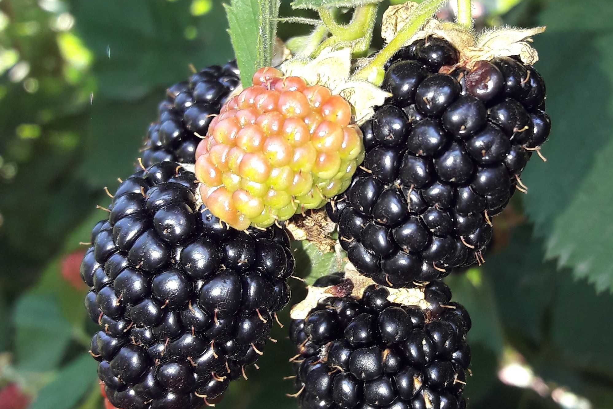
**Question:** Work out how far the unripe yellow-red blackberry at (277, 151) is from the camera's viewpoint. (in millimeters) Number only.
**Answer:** 109

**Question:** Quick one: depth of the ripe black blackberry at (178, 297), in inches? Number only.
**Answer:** 4.7

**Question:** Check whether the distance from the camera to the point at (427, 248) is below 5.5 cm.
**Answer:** No

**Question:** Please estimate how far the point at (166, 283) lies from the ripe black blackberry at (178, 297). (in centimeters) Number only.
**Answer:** 0.2

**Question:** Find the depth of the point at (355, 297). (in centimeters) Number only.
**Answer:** 12.9

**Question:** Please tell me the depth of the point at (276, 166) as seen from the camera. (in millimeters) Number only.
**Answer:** 110

